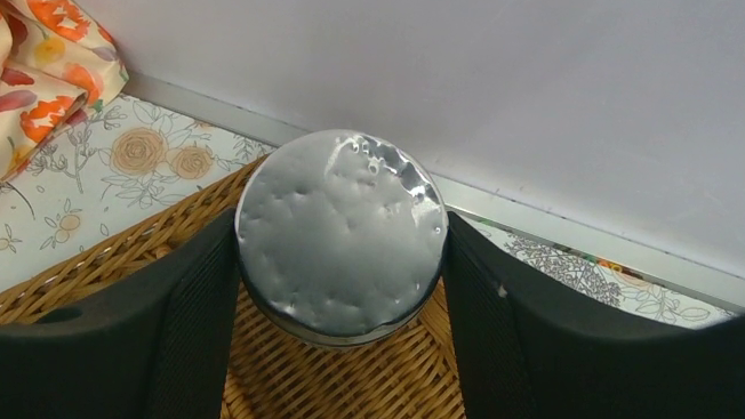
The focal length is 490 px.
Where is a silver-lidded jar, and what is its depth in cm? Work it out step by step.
Pixel: (341, 216)
Edge pixels: (341, 130), (341, 346)
Span in pixels = 346 - 130 = 216 px
Real span ~ 5.5 cm
Depth = focal length * real span / span in pixels = 490 * 5.5 / 216 = 12.5 cm
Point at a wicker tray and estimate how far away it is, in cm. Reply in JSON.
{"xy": [384, 383], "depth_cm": 28.3}
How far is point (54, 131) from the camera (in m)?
0.349
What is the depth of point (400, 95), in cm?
30.3
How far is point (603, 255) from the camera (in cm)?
33.8
